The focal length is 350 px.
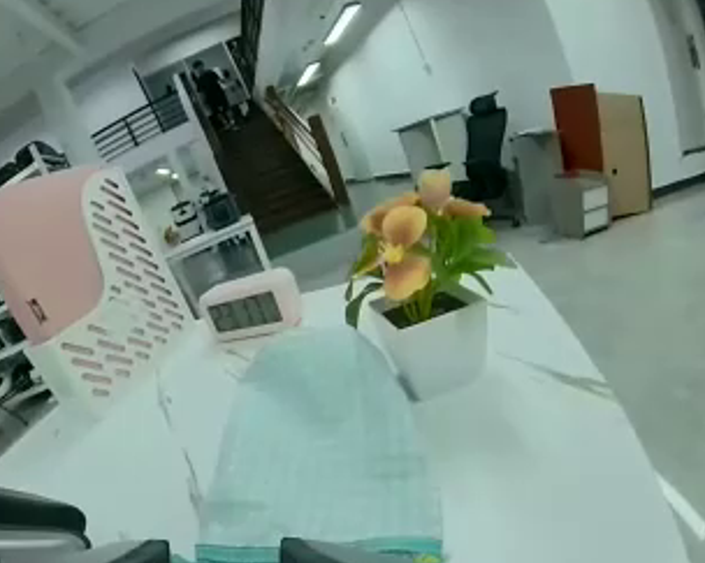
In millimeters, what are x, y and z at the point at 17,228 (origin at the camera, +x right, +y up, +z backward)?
(-373, 88, -291)

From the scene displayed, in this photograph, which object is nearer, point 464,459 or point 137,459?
point 464,459

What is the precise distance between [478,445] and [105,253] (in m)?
0.482

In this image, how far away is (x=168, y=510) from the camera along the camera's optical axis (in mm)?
191

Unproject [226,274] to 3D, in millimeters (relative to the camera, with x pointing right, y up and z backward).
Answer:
(-1213, 99, -3322)

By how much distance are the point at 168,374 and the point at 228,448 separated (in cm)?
26.7

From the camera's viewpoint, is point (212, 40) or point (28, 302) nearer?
point (28, 302)

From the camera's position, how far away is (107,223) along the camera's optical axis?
424 mm

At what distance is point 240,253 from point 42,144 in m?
2.017

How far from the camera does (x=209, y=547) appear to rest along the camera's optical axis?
0.145 meters

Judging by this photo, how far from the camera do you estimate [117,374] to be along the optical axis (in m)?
0.376

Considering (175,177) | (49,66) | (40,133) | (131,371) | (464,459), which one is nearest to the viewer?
(464,459)

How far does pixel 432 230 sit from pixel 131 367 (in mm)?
411

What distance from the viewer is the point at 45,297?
1.006 feet

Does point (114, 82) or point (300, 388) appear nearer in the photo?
point (300, 388)

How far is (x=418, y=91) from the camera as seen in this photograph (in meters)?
4.014

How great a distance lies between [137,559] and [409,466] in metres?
0.156

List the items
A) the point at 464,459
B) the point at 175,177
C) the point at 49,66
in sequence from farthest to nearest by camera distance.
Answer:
the point at 175,177, the point at 49,66, the point at 464,459

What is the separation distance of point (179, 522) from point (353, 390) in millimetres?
153

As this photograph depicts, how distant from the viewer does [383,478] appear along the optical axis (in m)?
0.181

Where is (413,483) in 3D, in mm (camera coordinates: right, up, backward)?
(40, -106, -178)

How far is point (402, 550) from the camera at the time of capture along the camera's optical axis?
0.450ft

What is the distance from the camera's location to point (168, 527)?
0.176m
